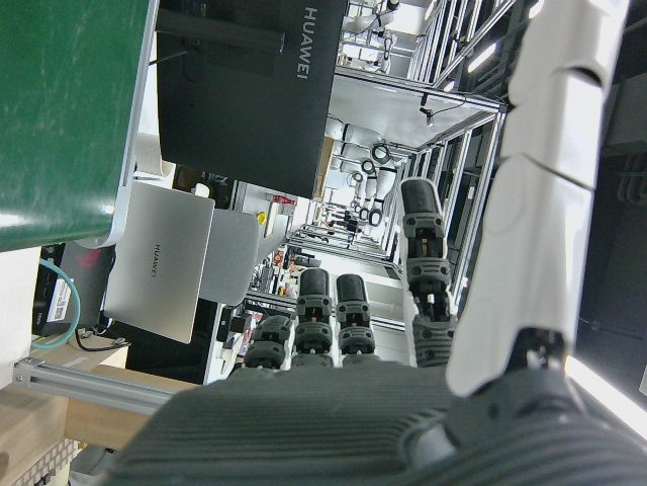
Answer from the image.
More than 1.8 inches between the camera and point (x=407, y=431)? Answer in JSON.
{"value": true}
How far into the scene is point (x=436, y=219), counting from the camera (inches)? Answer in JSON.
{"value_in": 7.5}
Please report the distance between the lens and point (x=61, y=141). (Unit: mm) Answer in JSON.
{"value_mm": 317}
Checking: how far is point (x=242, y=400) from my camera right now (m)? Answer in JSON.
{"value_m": 0.088}
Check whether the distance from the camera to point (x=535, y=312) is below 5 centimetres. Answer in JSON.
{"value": false}
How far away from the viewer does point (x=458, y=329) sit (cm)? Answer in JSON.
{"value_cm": 8.1}
